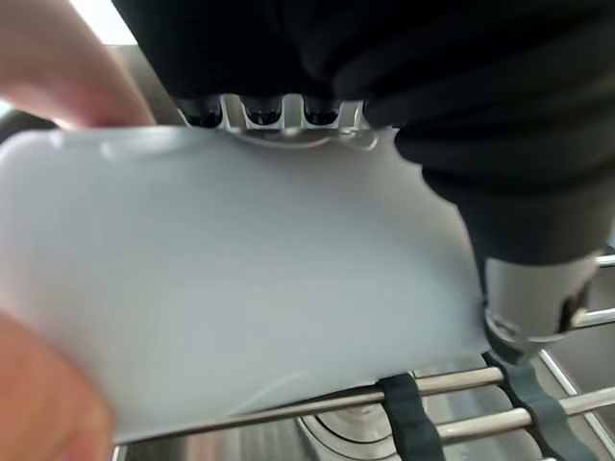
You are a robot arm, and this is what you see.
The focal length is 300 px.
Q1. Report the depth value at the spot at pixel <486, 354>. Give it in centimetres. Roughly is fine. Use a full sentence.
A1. Measured from the camera, the spot at pixel <486, 354> is 11 centimetres away.

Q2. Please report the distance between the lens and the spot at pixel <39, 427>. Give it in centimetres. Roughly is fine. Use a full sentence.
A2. Seen from the camera, the spot at pixel <39, 427> lies at a depth of 7 centimetres.

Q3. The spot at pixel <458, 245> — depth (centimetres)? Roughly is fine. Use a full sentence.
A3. The spot at pixel <458, 245> appears at a camera distance of 10 centimetres.

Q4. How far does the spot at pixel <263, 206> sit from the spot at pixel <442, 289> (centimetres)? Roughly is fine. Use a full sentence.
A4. Measured in 3D, the distance from the spot at pixel <442, 289> to the spot at pixel <263, 206> is 6 centimetres.

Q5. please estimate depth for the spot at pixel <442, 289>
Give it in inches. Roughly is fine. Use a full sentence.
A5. In this image, the depth of the spot at pixel <442, 289> is roughly 4 inches.

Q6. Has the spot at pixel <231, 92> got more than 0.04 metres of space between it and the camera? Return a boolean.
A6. True

